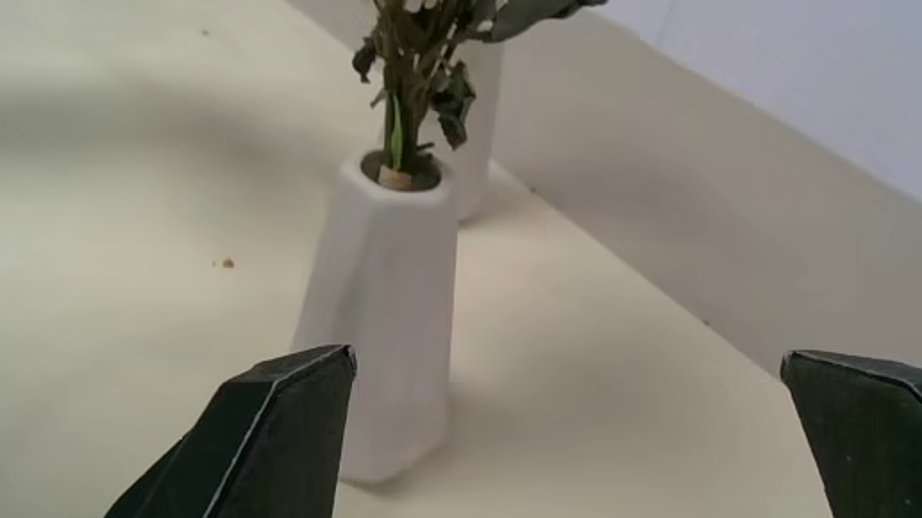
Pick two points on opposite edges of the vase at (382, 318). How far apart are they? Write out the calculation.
Real span ~ 5.6 cm
Opposite edges: (300, 315), (450, 322)
Span in the image = sqrt((450 - 300)**2 + (322 - 315)**2) = 150 px
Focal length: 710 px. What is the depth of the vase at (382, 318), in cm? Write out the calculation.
Distance = focal length * real span / span in the image = 710 * 5.6 / 150 = 26.5 cm
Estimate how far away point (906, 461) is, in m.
0.075
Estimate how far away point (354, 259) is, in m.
0.240
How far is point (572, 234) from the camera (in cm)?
48.3
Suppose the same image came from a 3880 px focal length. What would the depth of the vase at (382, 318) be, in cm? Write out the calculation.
Distance = focal length * real span / span in the image = 3880 * 5.6 / 150 = 144.9 cm
